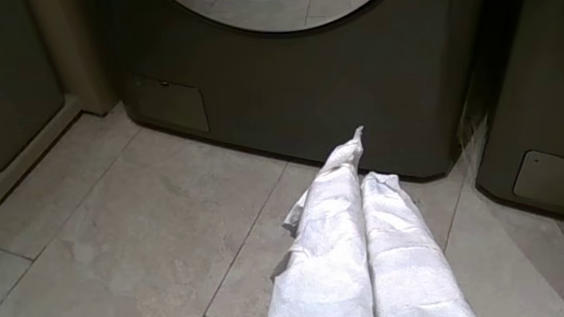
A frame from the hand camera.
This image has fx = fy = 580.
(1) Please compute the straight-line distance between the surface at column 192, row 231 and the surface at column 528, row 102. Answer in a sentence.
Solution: A straight line from the surface at column 192, row 231 to the surface at column 528, row 102 would be 60.4 cm long.
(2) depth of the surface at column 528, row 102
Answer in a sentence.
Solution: The distance between the lens and the surface at column 528, row 102 is 89.9 cm.
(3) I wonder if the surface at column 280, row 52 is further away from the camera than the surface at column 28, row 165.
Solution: nope
